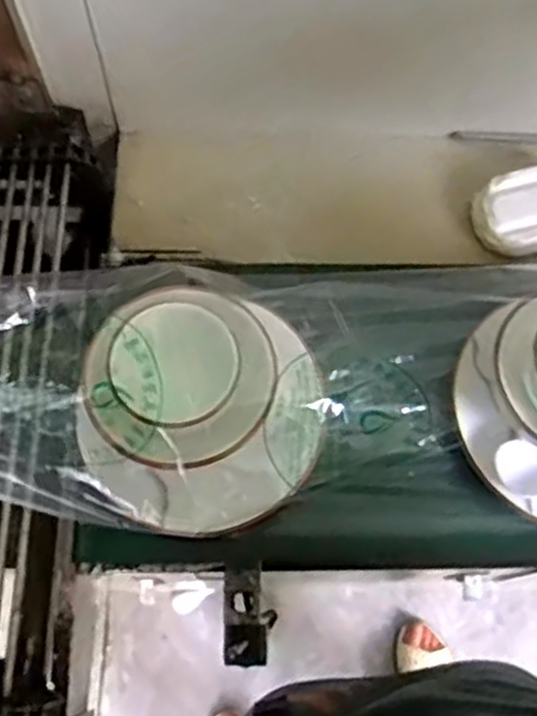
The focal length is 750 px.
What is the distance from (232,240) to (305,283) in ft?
0.348

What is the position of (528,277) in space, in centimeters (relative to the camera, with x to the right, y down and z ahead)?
(17.1, -5.3, 48.7)

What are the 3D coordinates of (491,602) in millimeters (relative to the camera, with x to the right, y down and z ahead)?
(382, 415, 1275)

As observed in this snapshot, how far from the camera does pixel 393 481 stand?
0.481m

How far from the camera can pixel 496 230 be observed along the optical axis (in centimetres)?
55.3

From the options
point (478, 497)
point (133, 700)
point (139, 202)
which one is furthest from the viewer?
point (133, 700)

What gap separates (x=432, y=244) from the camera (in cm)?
59.2

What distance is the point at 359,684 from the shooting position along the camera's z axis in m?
0.780

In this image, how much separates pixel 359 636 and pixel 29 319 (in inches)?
38.31

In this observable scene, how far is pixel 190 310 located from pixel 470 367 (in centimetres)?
18.9

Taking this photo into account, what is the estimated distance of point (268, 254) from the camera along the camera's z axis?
1.883 ft

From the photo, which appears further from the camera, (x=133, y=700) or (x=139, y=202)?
(x=133, y=700)

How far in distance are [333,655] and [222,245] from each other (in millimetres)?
915

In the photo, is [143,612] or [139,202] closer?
[139,202]

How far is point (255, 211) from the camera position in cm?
58.2

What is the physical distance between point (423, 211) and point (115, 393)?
31.2cm

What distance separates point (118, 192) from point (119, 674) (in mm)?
922

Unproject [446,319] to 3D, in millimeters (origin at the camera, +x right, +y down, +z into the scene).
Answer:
(116, -25, 487)

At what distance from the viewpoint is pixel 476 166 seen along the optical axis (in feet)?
1.968

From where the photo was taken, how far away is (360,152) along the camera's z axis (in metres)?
0.604

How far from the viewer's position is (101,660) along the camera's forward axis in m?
1.233

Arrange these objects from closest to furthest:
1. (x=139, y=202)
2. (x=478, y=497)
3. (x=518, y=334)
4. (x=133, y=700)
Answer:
(x=518, y=334) < (x=478, y=497) < (x=139, y=202) < (x=133, y=700)
